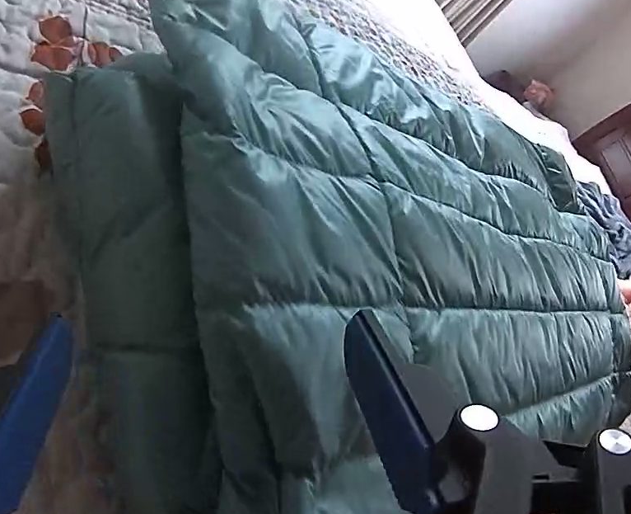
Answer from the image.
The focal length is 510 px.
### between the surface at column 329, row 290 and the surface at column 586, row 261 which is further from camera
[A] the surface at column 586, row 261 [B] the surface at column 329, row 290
A

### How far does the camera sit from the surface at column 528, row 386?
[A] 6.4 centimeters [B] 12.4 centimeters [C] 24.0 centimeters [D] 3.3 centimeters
C

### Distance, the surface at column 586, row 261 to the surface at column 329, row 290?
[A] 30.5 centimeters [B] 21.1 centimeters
A

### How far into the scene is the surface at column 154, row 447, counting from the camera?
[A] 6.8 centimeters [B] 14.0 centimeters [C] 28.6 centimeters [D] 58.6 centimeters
B

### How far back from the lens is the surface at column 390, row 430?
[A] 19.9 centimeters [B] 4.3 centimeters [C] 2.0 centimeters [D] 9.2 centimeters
D

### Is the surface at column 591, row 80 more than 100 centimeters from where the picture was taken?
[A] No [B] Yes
B

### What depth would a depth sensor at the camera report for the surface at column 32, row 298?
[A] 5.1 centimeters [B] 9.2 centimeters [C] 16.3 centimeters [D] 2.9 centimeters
C

